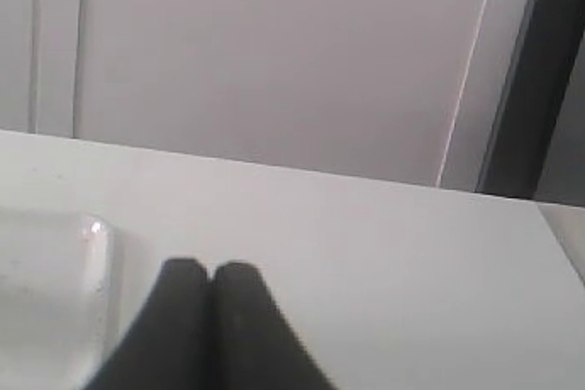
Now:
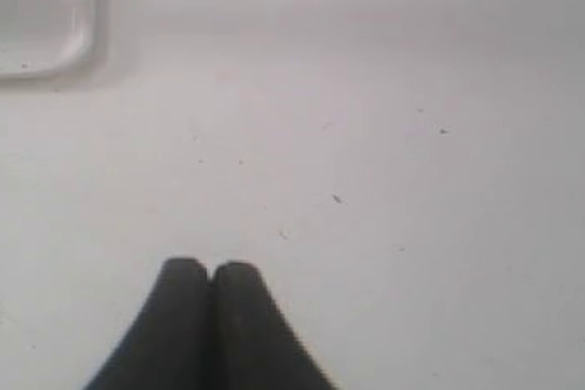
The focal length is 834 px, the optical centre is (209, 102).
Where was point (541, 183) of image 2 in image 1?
out of view
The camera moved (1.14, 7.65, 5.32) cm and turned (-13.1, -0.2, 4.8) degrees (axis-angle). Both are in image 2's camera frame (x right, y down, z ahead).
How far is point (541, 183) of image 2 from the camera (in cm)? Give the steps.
In image 1: out of view, so can't triangulate
Estimated depth ≈ 38.3 cm
